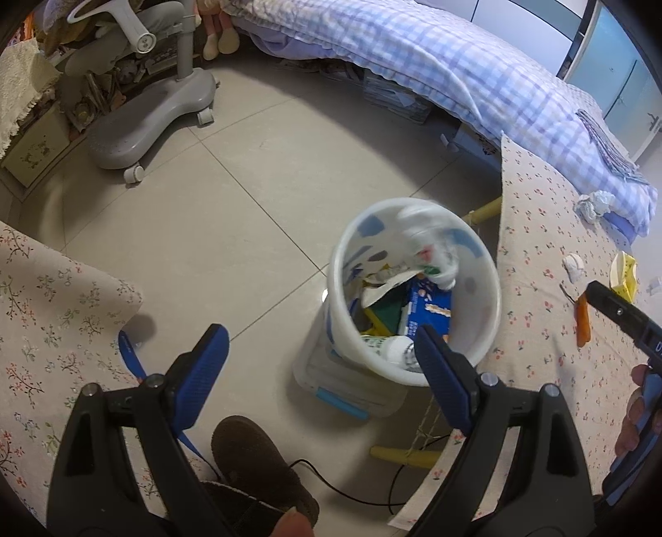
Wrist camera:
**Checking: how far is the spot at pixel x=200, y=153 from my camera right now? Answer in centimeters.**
67.1 cm, roughly.

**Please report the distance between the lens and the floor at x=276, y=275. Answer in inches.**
Depth: 20.9 in.

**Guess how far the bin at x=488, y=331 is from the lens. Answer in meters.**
Estimated at 0.205 m.

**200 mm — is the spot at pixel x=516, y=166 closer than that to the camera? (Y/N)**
N

